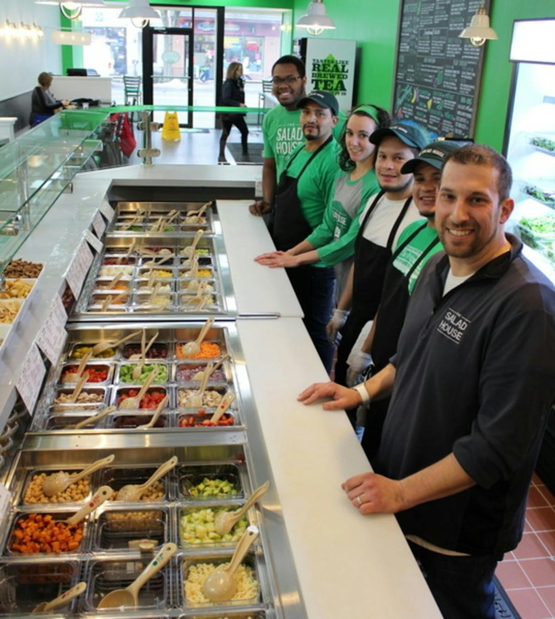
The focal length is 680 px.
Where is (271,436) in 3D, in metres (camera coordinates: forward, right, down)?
(2.02, -0.02, 0.38)

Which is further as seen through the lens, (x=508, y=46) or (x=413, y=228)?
(x=508, y=46)

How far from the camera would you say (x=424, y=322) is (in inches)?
73.7

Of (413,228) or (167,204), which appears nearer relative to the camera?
(413,228)

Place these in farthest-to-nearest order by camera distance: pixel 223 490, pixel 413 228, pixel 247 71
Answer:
pixel 247 71
pixel 413 228
pixel 223 490

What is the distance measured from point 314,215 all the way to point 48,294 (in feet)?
6.07

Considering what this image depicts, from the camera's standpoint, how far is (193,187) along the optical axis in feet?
15.2

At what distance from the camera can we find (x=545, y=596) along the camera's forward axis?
3.08m

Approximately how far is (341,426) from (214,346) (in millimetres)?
904

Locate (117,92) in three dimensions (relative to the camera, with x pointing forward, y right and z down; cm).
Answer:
(1841, -432, -586)

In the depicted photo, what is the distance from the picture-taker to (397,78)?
8180mm

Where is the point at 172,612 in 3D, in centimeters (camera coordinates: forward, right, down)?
(163, -25, 72)

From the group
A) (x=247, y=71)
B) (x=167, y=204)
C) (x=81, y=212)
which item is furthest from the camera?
(x=247, y=71)

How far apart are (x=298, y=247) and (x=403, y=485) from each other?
208 cm

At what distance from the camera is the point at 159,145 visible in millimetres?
12180

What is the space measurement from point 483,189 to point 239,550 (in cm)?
108

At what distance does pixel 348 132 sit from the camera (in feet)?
10.7

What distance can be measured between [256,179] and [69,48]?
15.8 metres

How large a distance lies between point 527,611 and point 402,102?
6.24 m

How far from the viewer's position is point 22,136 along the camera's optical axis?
11.5ft

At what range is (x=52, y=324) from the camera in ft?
7.88

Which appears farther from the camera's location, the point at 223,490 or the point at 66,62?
the point at 66,62

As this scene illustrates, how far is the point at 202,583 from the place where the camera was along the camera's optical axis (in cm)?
174
